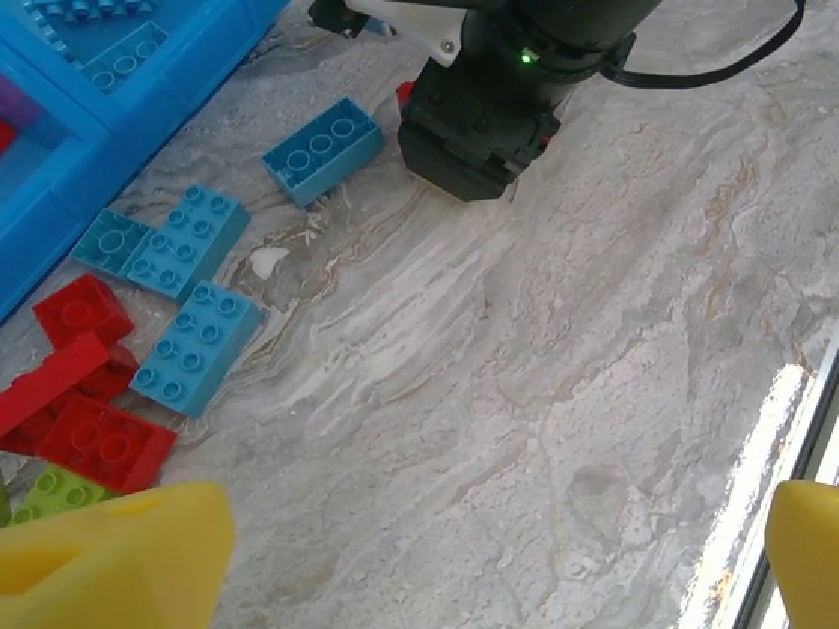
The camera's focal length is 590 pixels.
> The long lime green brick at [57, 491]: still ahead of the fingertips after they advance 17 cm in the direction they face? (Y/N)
N.
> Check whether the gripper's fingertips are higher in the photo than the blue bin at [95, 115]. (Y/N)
N.
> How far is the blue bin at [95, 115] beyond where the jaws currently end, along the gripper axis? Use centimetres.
23.4 cm.
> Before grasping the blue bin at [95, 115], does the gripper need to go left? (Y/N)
Y.
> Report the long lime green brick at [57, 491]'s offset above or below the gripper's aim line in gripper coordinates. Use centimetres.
12.5 cm down.
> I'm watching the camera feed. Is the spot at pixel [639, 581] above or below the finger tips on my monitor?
Below.
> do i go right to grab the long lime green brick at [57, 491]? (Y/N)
N.
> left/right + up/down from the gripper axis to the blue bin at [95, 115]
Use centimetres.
20.3 cm left, 2.6 cm up.
